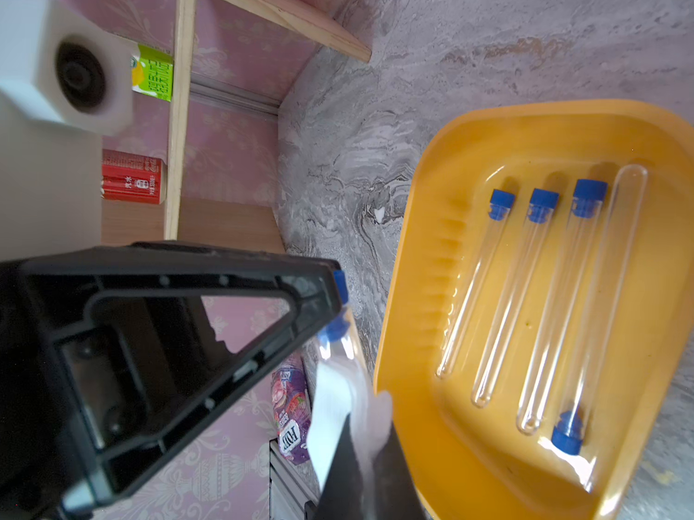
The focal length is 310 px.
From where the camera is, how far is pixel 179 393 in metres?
0.105

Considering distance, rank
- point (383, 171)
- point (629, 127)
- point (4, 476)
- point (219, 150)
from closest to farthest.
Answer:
point (4, 476), point (629, 127), point (383, 171), point (219, 150)

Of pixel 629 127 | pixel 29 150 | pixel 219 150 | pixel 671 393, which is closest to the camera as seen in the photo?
pixel 29 150

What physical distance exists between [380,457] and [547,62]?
0.257 m

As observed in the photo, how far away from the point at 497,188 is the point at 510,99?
0.065m

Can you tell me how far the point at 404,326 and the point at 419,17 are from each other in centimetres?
30.1

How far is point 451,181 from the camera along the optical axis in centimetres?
23.7

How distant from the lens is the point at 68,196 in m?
0.114

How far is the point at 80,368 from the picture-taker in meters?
0.087

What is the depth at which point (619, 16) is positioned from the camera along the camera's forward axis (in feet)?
0.569

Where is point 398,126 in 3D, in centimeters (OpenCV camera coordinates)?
(6.0, -14.3, 35.0)

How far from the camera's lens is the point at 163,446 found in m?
0.092

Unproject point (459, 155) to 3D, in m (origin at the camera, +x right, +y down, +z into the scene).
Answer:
(0.083, -0.072, 0.222)

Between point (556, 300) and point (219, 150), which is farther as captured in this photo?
point (219, 150)

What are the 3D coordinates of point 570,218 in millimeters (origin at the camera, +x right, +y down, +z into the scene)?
(143, -25, 191)

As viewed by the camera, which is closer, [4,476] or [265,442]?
[4,476]

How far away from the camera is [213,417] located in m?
0.095

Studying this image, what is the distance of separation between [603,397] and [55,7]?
286 millimetres

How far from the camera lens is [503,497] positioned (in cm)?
21.5

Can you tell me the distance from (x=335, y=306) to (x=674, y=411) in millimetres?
191

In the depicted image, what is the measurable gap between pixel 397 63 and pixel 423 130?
99mm

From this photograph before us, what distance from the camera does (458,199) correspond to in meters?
0.248

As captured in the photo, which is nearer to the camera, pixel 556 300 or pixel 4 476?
pixel 4 476
